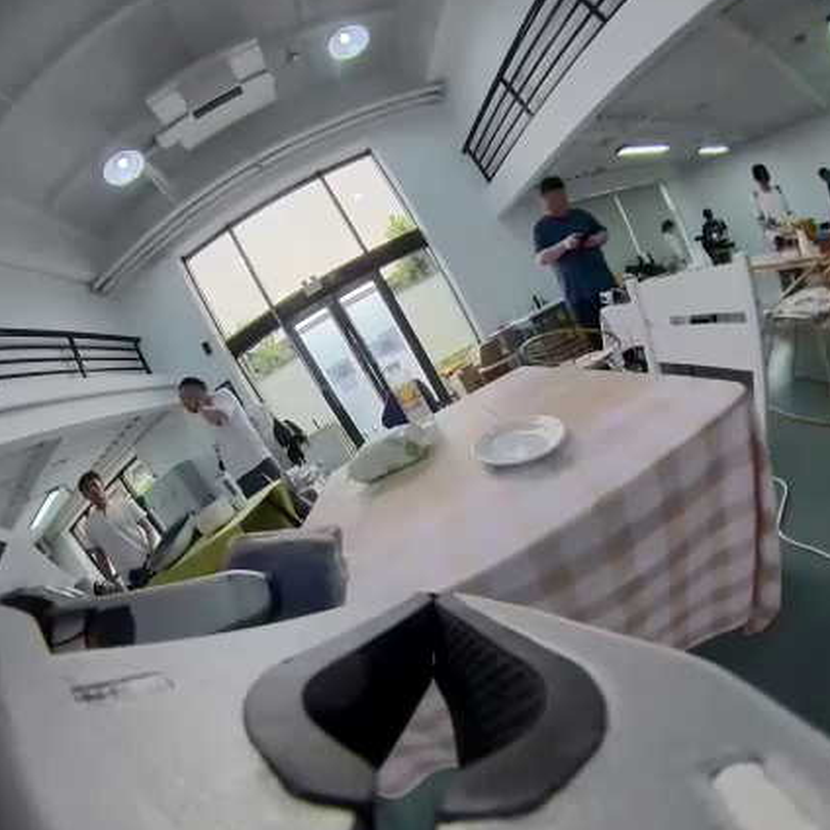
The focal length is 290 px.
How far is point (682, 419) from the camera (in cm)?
26.9
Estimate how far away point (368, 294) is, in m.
4.007
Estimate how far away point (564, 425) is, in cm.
37.1
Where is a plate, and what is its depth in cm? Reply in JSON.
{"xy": [519, 441], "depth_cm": 43.4}
